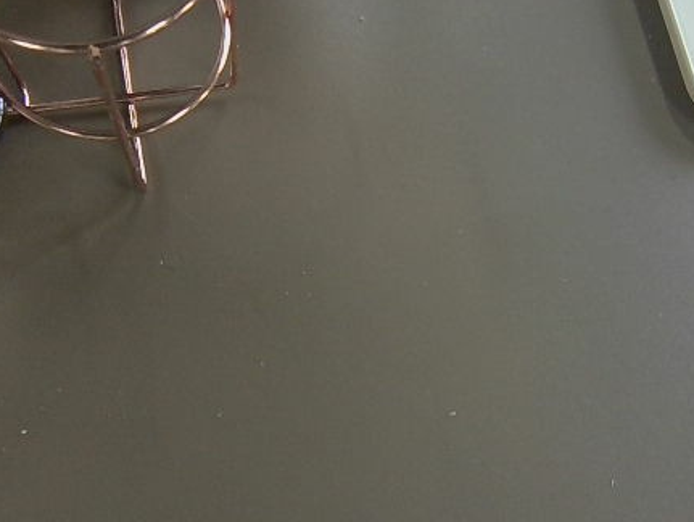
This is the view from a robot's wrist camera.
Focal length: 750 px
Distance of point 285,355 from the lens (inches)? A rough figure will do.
12

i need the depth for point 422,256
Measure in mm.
332

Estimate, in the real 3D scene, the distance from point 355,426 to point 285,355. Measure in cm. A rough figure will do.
4

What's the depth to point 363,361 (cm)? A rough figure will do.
32

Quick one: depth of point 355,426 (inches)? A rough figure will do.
12

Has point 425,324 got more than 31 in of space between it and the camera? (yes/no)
no

